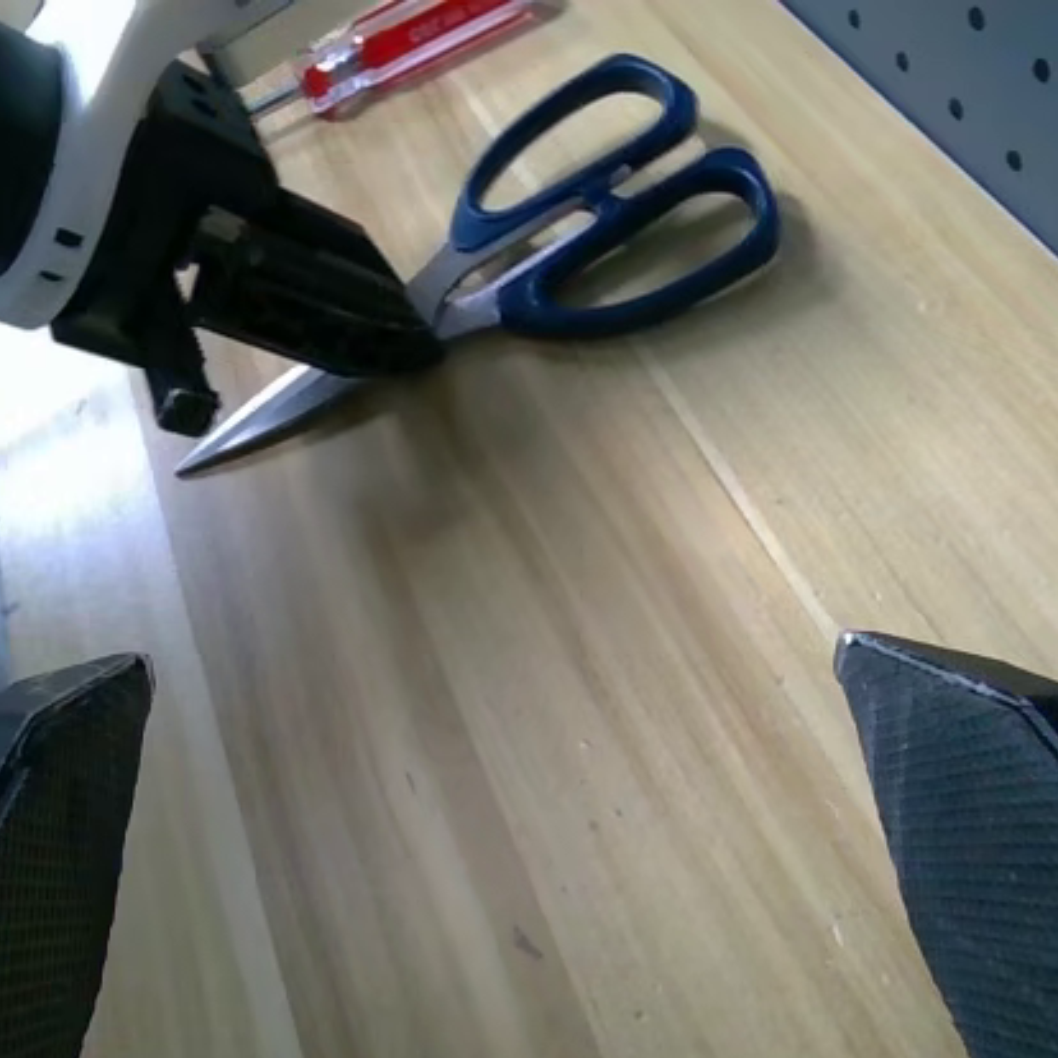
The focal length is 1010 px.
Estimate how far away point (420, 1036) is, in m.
0.199
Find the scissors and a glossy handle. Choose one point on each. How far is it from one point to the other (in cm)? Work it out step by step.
Scissors: pixel (525, 305), depth ≈ 27.2 cm
Glossy handle: pixel (627, 75), depth ≈ 29.9 cm
Gap in the image plane ≈ 8.4 cm
Depth gap = 29.9 − 27.2 = 2.7 cm
Straight-line distance = √(gap in the image plane² + depth gap²) = √(8.4² + 2.7²) = 8.8 cm
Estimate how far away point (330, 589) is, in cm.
25.8
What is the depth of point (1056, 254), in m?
0.238
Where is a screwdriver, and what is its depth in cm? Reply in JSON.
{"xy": [394, 62], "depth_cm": 34.9}
